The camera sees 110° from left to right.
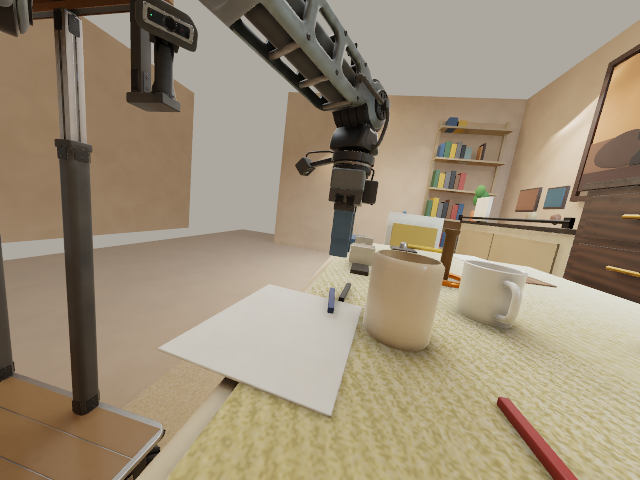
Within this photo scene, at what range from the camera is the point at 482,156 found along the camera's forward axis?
144.52 inches

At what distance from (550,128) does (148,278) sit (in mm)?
5254

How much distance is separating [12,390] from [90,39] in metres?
4.67

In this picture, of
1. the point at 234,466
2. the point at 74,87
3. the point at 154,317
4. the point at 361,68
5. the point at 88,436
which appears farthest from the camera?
the point at 154,317

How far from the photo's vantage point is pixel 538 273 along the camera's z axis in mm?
955

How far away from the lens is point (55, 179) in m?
3.05

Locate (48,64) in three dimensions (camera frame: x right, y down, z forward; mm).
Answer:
(-3418, -2209, 2828)

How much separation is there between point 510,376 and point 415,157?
4.46 metres

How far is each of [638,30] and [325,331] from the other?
4128mm

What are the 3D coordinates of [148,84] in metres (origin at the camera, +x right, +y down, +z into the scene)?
(-0.397, -0.360, 0.520)

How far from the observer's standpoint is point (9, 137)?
261.9 cm

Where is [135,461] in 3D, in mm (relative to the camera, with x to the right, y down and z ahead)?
(-509, 611, 619)

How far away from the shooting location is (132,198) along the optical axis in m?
4.08

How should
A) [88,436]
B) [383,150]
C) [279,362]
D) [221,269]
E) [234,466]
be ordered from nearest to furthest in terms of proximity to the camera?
[234,466]
[279,362]
[88,436]
[221,269]
[383,150]

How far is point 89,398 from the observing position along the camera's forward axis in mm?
731

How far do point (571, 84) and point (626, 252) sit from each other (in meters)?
3.08

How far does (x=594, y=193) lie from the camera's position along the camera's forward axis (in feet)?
4.46

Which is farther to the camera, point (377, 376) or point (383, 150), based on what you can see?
point (383, 150)

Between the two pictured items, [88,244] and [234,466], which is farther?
[88,244]

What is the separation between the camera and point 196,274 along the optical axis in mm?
2485

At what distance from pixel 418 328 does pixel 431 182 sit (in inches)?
169.91

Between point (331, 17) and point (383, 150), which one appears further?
point (383, 150)

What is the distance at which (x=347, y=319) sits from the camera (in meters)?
0.33
